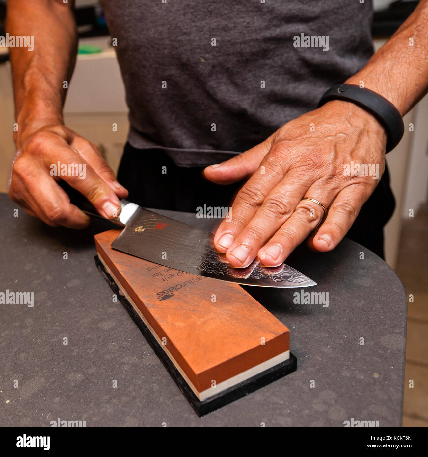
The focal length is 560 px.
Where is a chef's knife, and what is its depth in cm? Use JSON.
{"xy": [187, 248], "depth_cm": 50.6}
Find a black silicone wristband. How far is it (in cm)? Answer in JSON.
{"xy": [372, 107], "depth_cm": 52.6}
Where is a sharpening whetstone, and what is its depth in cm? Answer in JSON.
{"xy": [199, 328], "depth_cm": 41.7}
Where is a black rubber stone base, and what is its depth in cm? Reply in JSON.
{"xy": [180, 380], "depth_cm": 41.4}
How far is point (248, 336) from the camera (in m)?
0.408
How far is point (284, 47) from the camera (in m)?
0.618
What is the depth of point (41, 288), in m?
0.526
